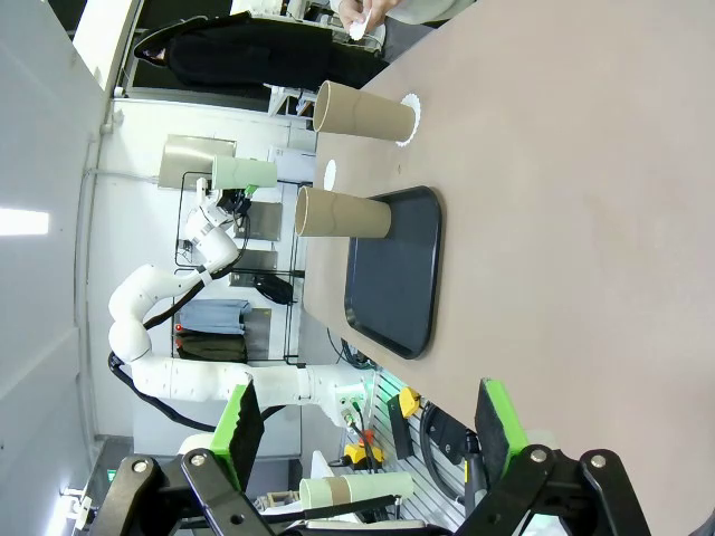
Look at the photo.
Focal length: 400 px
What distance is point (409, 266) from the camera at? 64 cm.
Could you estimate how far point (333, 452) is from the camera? 348 cm.
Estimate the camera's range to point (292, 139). 439 cm.
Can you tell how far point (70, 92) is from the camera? 256 cm.
